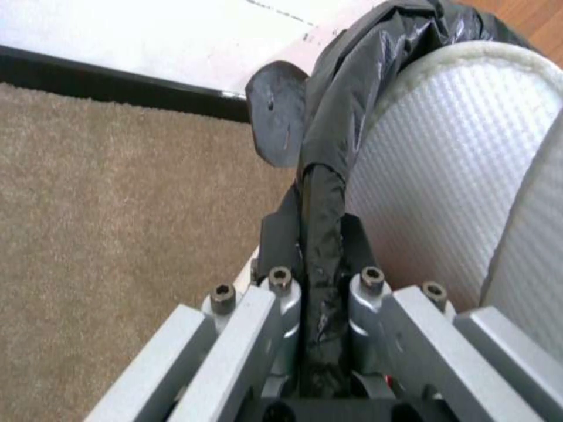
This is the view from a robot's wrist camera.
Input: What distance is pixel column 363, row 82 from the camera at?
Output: 12.1 cm
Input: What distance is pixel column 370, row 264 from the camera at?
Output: 9.7 cm
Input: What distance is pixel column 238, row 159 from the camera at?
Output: 54.9 cm
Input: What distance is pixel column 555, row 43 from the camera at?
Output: 32.2 cm
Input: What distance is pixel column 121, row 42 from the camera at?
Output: 40.5 cm
